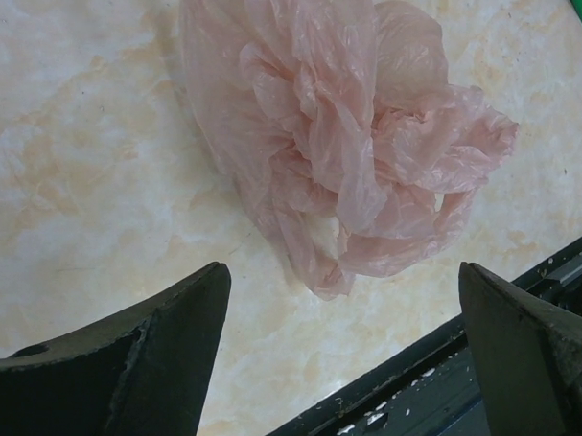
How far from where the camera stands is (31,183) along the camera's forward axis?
0.24 meters

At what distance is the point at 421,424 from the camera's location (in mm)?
367

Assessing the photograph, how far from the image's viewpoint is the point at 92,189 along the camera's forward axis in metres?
0.25

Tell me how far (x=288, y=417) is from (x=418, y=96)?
247 mm

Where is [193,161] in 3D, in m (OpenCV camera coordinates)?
(-0.061, -0.036, 0.270)

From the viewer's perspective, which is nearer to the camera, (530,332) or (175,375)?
(530,332)

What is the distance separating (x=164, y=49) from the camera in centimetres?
25.8

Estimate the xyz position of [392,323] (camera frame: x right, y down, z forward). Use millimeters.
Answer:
(87, 90, 346)

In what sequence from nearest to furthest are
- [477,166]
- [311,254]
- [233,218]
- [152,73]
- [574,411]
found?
1. [574,411]
2. [477,166]
3. [152,73]
4. [233,218]
5. [311,254]

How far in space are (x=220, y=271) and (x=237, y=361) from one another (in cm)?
17.1

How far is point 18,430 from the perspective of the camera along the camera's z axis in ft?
0.21

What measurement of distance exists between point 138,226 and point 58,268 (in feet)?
0.15

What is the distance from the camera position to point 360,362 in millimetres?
336

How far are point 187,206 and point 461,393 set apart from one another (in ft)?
1.03

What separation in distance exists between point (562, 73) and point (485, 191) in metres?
0.17

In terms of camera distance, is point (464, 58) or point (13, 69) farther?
point (464, 58)

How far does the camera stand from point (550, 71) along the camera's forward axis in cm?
40.7

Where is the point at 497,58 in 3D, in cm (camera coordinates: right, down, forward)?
(19.7, -15.3, 37.3)

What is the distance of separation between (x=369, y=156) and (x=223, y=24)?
0.296 feet

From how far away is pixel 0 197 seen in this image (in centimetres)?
23.3

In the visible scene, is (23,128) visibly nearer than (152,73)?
Yes

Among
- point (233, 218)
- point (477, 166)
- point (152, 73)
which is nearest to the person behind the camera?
point (477, 166)

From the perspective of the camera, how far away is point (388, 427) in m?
0.35
